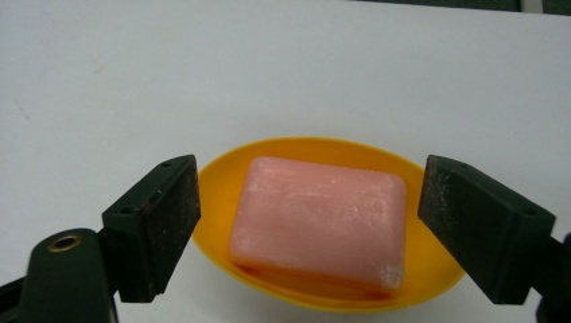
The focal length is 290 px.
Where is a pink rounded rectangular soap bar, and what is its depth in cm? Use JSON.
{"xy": [318, 229], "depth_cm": 12.5}
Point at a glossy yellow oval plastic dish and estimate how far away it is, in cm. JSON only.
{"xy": [432, 271], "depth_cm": 12.0}
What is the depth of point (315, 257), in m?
0.121
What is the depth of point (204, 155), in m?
0.216
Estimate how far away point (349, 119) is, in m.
0.218
